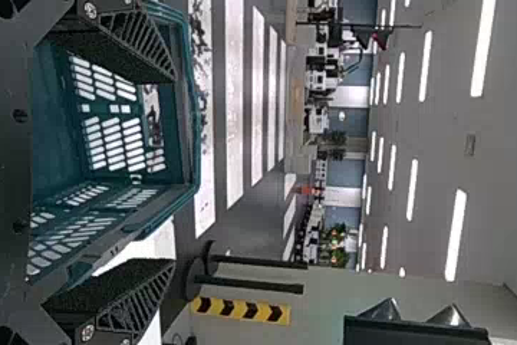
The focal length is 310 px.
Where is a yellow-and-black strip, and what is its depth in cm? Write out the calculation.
Position in the image: (243, 311)
Edges: (191, 305), (289, 315)
Size in pixels = √((289 − 191)² + (315 − 305)²) = 99 px
Physical size ≈ 78.7 cm
Distance = focal length × physical size ÷ size in pixels = 310 × 78.7 ÷ 99 = 246.4 cm
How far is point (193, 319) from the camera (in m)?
2.474
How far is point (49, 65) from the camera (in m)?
0.345
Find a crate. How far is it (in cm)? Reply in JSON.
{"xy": [106, 183], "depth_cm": 39.0}
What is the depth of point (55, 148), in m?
0.352
